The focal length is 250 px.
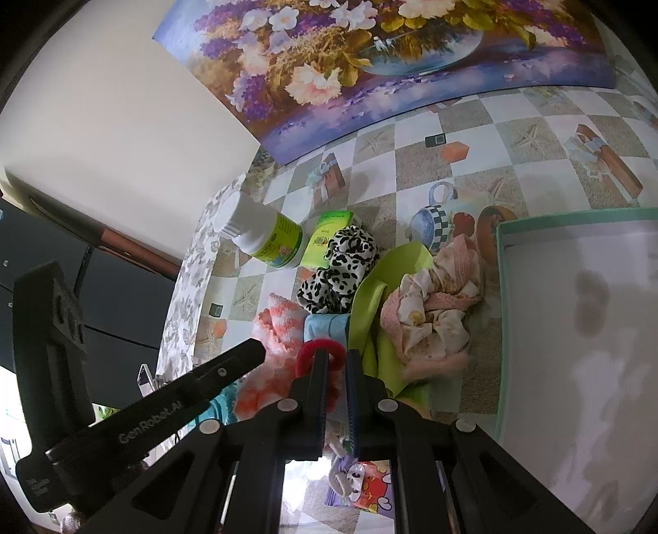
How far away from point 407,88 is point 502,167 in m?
0.176

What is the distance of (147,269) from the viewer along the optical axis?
120.5cm

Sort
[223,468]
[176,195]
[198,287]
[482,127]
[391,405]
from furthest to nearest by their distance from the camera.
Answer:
1. [176,195]
2. [198,287]
3. [482,127]
4. [391,405]
5. [223,468]

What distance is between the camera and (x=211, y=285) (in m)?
0.374

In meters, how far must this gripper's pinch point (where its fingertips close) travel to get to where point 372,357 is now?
0.047

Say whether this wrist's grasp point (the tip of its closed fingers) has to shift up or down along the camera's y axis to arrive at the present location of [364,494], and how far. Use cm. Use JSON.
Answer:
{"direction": "down", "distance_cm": 11.2}

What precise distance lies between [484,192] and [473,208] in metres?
0.020

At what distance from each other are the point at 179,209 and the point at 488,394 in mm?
1012

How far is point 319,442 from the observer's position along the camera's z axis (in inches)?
2.56

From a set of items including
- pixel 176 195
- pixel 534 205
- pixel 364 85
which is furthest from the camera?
pixel 176 195

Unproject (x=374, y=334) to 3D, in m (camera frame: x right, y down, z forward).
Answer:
(0.029, 0.032, 0.176)

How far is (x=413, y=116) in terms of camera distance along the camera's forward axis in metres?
0.263

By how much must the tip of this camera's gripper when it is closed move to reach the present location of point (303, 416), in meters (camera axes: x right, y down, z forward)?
(-0.011, 0.005, -0.054)

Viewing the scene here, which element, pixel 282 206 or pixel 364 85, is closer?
pixel 364 85

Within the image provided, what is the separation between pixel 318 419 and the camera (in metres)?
0.074

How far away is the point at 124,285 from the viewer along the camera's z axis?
104.4cm

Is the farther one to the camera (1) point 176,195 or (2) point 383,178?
(1) point 176,195

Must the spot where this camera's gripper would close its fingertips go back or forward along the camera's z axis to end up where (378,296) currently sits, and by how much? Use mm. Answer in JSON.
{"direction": "forward", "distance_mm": 47}

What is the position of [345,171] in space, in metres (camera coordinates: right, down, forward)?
(0.015, -0.154, 0.303)

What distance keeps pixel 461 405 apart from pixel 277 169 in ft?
1.515

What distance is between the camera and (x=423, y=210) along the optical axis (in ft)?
0.696

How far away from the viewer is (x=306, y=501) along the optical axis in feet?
0.589

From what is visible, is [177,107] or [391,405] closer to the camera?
[391,405]

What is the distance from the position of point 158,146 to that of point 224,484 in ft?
2.500

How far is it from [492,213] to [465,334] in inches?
4.18

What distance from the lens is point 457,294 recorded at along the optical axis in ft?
0.495

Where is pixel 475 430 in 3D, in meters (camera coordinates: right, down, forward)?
(0.043, 0.043, 0.059)
